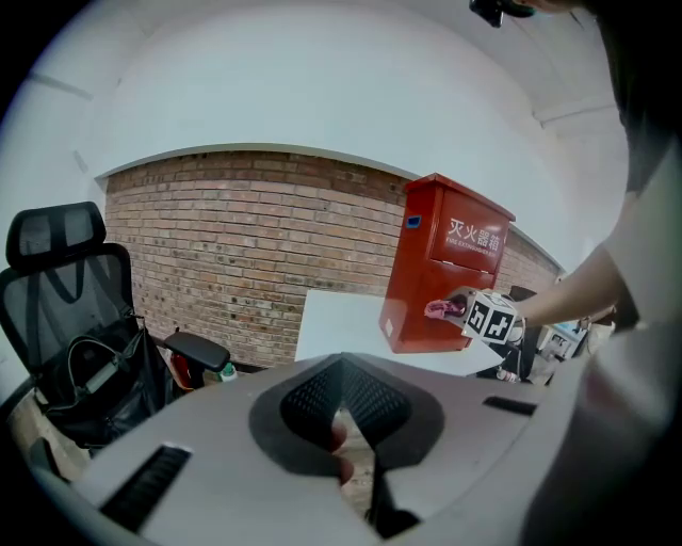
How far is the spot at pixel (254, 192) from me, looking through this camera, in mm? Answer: approx. 734 millimetres
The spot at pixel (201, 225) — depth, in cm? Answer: approx. 73.7 centimetres
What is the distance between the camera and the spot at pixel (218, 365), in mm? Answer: approx. 325 millimetres
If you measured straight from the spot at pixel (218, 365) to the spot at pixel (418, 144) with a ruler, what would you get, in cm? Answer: approx. 116.2 centimetres
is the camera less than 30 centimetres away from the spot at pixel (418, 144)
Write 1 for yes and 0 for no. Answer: 0
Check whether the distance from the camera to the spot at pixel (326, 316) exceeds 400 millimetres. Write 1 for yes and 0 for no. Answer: 1
